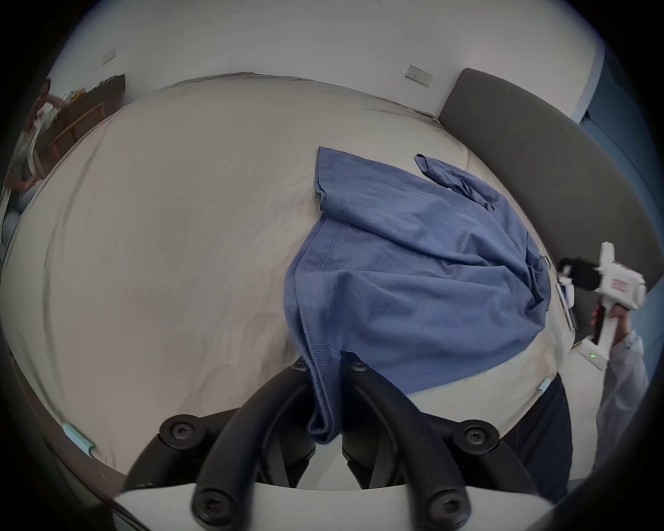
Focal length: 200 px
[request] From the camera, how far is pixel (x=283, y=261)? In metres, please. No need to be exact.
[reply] 0.17 m
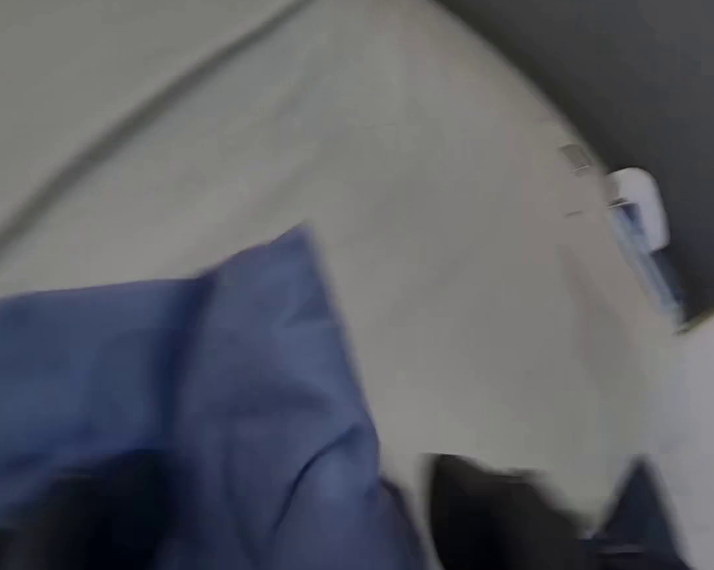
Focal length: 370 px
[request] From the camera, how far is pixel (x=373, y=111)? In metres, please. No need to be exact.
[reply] 0.30 m
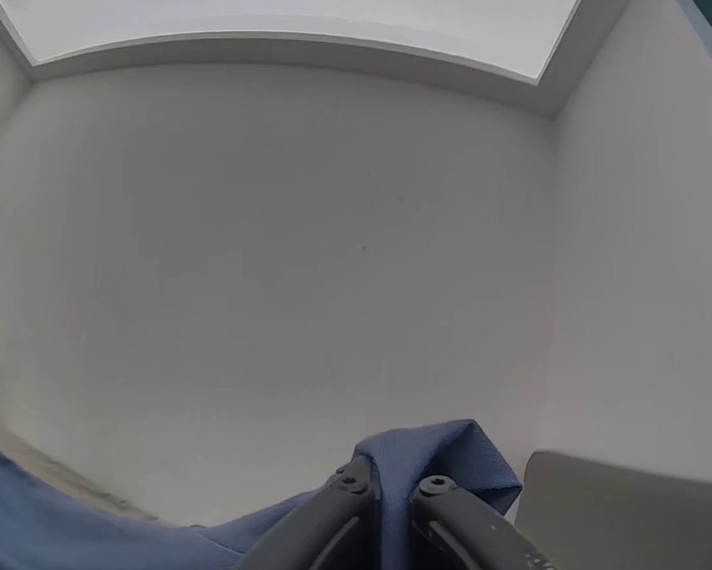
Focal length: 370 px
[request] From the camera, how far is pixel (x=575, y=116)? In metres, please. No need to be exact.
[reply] 1.15 m
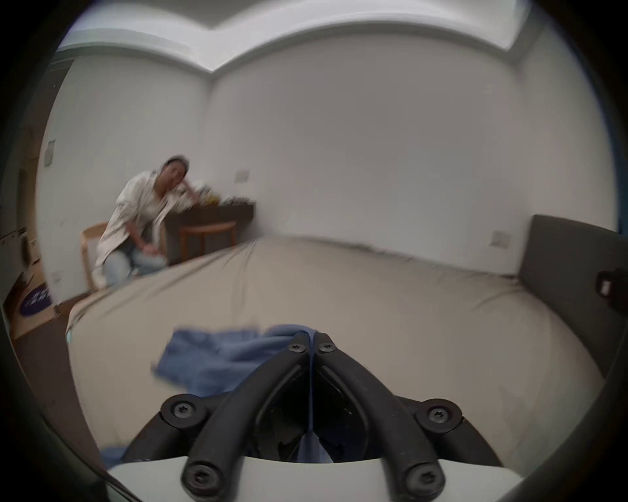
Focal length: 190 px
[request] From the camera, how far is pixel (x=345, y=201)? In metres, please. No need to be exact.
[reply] 1.27 m
